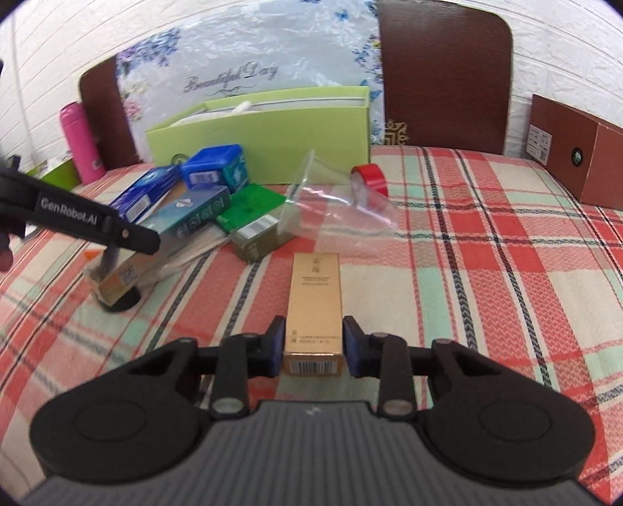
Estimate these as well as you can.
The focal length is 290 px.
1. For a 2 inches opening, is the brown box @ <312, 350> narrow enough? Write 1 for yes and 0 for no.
1
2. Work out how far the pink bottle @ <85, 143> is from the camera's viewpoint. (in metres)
Roughly 0.459 metres from the viewpoint.
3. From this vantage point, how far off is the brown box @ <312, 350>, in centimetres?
Its depth is about 12.0 centimetres.
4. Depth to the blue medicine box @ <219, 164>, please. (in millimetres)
The depth is 266 millimetres.
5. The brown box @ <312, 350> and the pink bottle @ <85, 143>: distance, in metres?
roughly 0.668 metres
